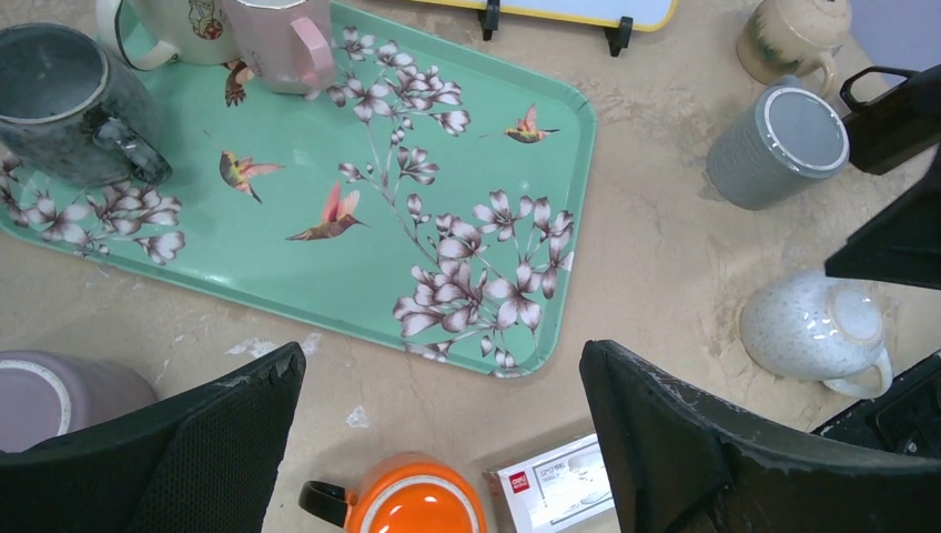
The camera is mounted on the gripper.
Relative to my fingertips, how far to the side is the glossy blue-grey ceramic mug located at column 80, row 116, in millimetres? left: 248 millimetres
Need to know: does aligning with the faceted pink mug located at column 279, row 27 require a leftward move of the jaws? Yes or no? yes
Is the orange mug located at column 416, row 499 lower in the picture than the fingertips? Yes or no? yes
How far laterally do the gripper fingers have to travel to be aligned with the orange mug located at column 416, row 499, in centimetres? left: 2.8 centimetres
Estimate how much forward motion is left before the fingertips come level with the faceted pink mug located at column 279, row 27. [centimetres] ~28.0 centimetres
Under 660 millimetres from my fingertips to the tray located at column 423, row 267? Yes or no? yes
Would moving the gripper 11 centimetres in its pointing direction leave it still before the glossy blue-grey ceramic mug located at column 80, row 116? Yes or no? yes
